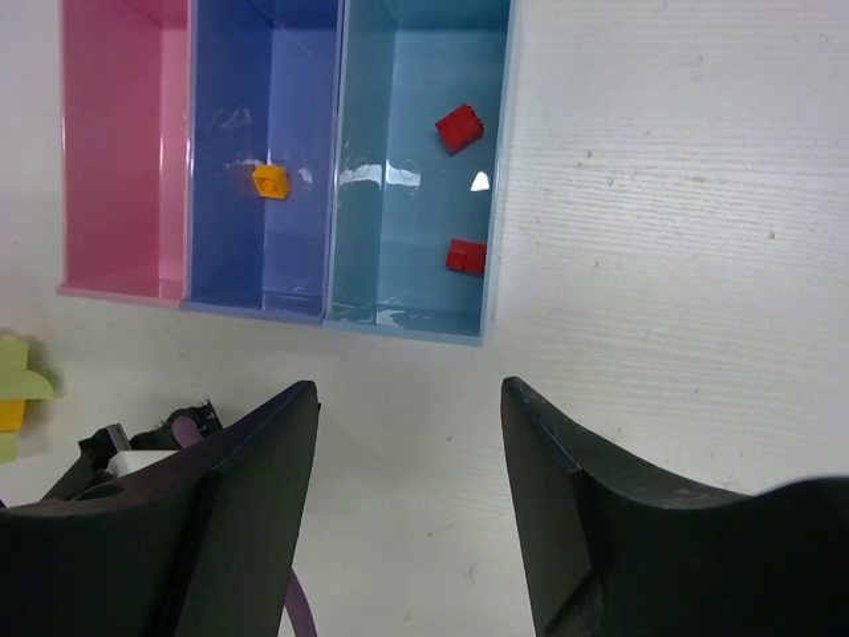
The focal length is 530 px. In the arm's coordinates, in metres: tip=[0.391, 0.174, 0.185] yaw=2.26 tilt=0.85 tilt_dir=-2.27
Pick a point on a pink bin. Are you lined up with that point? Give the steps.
Pink bin: pixel (120, 159)
Going straight down, the gripper lands at: (474, 342)
Gap right in the picture ≈ -0.196 m
Gap up in the picture ≈ 0.106 m
Picture right, in the arm's axes = (cos(yaw), sin(yaw)) = (cos(2.26), sin(2.26)) = (-0.636, 0.772)
Picture up, in the arm's axes = (-sin(yaw), cos(yaw)) = (-0.772, -0.636)
Move = gap right * picture right + gap up * picture up = -0.196 * (-0.636, 0.772) + 0.106 * (-0.772, -0.636) = (0.043, -0.219) m
Target = tip + move = (0.391, 0.174) + (0.043, -0.219) = (0.434, -0.045) m
Distance to move = sqrt(0.043^2 + (-0.219)^2) = 0.223 m
Lined up (within 0.02 m)? 0.223 >= 0.02, so no
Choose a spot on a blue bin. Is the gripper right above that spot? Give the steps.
Blue bin: pixel (398, 266)
Going straight down, the gripper lands at: (474, 342)
Gap right in the picture ≈ -0.043 m
Gap up in the picture ≈ 0.044 m
Picture right, in the arm's axes = (cos(yaw), sin(yaw)) = (cos(2.26), sin(2.26)) = (-0.636, 0.772)
Picture up, in the arm's axes = (-sin(yaw), cos(yaw)) = (-0.772, -0.636)
Move = gap right * picture right + gap up * picture up = -0.043 * (-0.636, 0.772) + 0.044 * (-0.772, -0.636) = (-0.007, -0.061) m
Target = tip + move = (0.391, 0.174) + (-0.007, -0.061) = (0.384, 0.113) m
Distance to move = sqrt((-0.007)^2 + (-0.061)^2) = 0.061 m
Lined up (within 0.02 m)? 0.061 >= 0.02, so no
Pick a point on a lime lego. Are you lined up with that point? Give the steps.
Lime lego: pixel (25, 382)
Going straight down, the gripper lands at: (474, 342)
Gap right in the picture ≈ -0.292 m
Gap up in the picture ≈ -0.027 m
Picture right, in the arm's axes = (cos(yaw), sin(yaw)) = (cos(2.26), sin(2.26)) = (-0.636, 0.772)
Picture up, in the arm's axes = (-sin(yaw), cos(yaw)) = (-0.772, -0.636)
Move = gap right * picture right + gap up * picture up = -0.292 * (-0.636, 0.772) + (-0.027) * (-0.772, -0.636) = (0.207, -0.208) m
Target = tip + move = (0.391, 0.174) + (0.207, -0.208) = (0.598, -0.034) m
Distance to move = sqrt(0.207^2 + (-0.208)^2) = 0.293 m
Lined up (within 0.02 m)? 0.293 >= 0.02, so no
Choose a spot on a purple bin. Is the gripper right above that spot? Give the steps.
Purple bin: pixel (299, 93)
Going straight down, the gripper lands at: (474, 342)
Gap right in the picture ≈ -0.100 m
Gap up in the picture ≈ 0.146 m
Picture right, in the arm's axes = (cos(yaw), sin(yaw)) = (cos(2.26), sin(2.26)) = (-0.636, 0.772)
Picture up, in the arm's axes = (-sin(yaw), cos(yaw)) = (-0.772, -0.636)
Move = gap right * picture right + gap up * picture up = -0.100 * (-0.636, 0.772) + 0.146 * (-0.772, -0.636) = (-0.049, -0.170) m
Target = tip + move = (0.391, 0.174) + (-0.049, -0.170) = (0.342, 0.004) m
Distance to move = sqrt((-0.049)^2 + (-0.170)^2) = 0.177 m
Lined up (within 0.02 m)? 0.177 >= 0.02, so no
